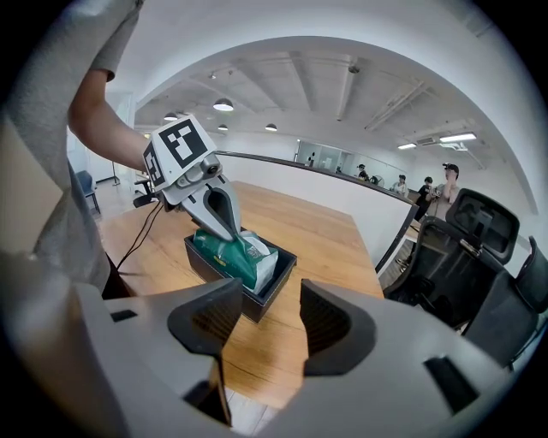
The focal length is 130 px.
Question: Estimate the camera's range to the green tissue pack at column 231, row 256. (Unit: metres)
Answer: 0.20

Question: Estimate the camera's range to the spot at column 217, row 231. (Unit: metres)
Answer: 0.19

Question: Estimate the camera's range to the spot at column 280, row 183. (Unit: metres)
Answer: 1.04

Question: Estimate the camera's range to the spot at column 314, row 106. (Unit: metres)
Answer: 4.24

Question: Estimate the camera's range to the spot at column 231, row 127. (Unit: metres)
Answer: 5.87

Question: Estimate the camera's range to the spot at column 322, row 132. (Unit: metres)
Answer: 4.92

